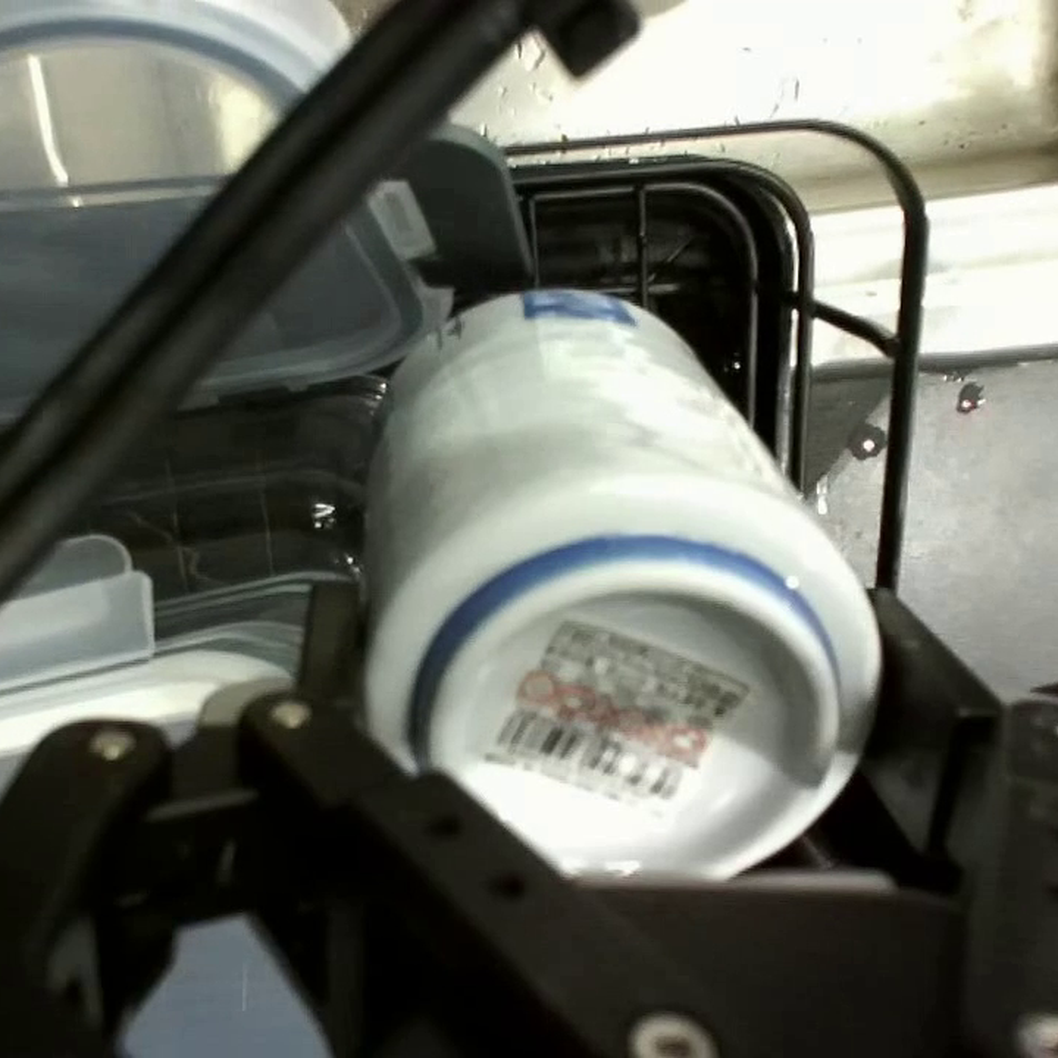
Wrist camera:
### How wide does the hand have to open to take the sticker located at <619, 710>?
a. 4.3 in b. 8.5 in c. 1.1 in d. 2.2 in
c.

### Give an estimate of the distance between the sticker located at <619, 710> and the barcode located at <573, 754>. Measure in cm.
0.9 cm.

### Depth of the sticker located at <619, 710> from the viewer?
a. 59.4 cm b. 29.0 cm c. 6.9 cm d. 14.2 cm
d.

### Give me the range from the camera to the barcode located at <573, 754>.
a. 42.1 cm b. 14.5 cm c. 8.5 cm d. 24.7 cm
b.

